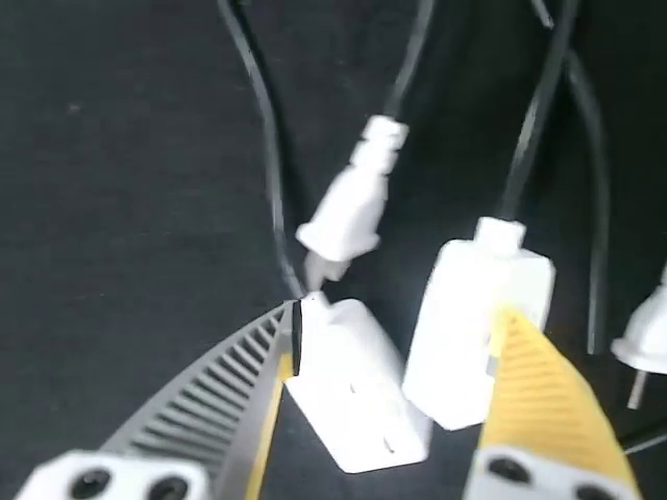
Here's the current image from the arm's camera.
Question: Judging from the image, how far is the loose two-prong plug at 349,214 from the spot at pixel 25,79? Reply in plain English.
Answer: Straight line: 106 mm.

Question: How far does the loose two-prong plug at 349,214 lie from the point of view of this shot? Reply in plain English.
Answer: The depth is 128 mm.

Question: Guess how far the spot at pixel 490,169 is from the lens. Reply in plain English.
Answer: Around 136 mm.

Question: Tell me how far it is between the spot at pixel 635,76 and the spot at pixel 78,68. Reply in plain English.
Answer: The distance is about 156 mm.

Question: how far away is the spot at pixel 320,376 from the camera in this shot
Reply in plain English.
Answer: Looks like 134 mm.

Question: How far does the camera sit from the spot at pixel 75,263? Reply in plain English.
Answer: 155 mm from the camera.

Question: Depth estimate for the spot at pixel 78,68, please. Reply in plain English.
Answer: It's about 140 mm away.

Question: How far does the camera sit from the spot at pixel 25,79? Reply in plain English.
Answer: 142 mm from the camera.

